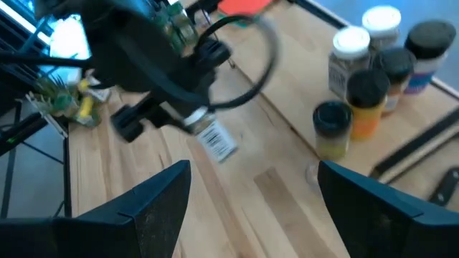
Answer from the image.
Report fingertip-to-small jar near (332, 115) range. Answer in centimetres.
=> 19.4 cm
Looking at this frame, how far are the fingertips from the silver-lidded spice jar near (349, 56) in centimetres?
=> 26.7 cm
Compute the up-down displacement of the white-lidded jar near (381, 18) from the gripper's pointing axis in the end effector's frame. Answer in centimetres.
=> 8.6 cm up
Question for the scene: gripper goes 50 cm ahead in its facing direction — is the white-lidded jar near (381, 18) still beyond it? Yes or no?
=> no
